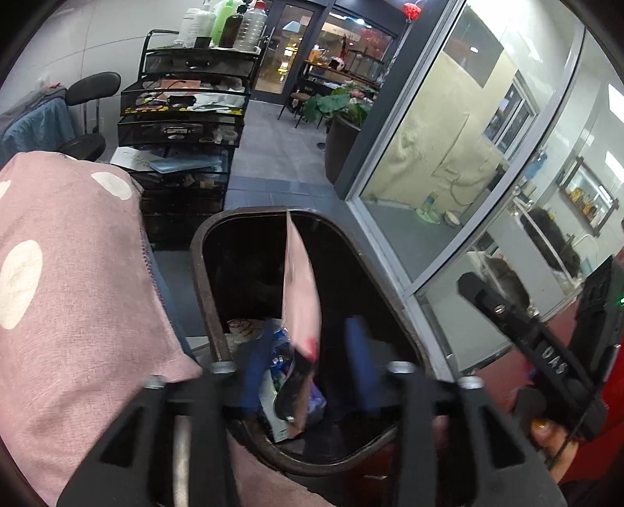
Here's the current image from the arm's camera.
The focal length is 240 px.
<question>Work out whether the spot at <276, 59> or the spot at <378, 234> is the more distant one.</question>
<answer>spot at <276, 59></answer>
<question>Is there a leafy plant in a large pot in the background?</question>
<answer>Yes, there is.</answer>
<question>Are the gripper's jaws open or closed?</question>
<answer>They are open.</answer>
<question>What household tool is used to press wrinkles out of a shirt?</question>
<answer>A clothes iron.</answer>
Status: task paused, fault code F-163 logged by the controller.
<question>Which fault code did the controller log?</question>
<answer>The controller logged fault code F-163.</answer>
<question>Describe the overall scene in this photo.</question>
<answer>A gripper is held over an open dark bin with some rubbish inside, and a thin pink item is above it. Pink fabric with pale spots fills the left side, while a black tiered cart topped with bottles stands behind. Glass panels run along the right, and a potted plant and a doorway are visible further back.</answer>
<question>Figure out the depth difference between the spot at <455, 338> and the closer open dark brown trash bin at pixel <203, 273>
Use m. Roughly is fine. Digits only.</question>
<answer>0.8</answer>
